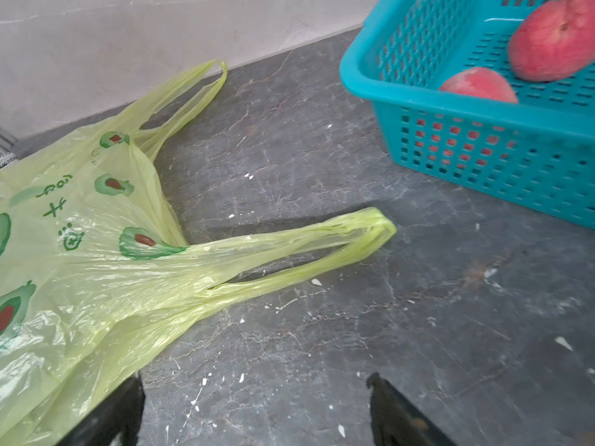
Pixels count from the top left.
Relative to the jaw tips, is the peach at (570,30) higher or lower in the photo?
higher

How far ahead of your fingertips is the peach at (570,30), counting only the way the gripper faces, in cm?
19.5

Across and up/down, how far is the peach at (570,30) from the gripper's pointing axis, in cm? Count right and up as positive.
(24.3, 13.0)

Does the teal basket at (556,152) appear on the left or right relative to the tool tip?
right

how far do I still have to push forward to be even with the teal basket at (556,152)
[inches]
3.3

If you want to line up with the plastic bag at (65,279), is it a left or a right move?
left

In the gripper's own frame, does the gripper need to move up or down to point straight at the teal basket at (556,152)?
up

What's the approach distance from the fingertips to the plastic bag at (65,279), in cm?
10.4

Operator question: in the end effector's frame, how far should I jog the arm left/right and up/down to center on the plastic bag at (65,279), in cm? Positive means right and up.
(-14.9, -2.9)

